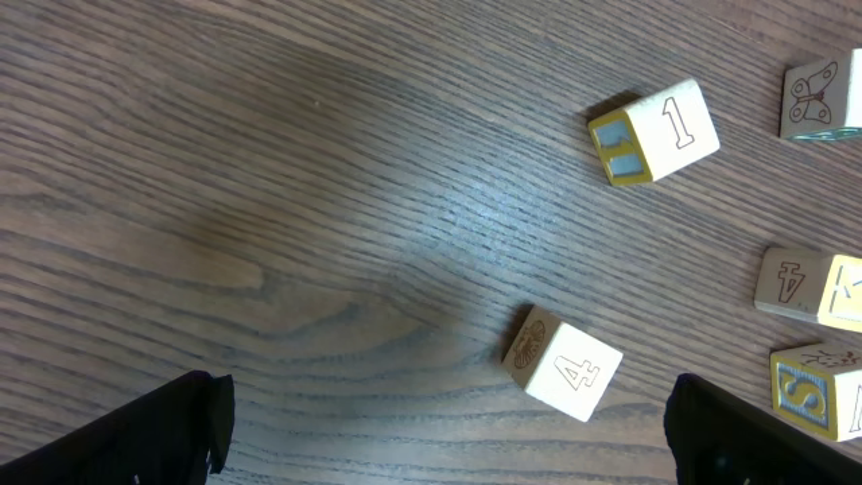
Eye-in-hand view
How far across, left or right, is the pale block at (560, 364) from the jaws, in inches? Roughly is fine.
Right: 2 inches.
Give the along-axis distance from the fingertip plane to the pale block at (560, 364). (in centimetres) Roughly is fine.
6 centimetres.
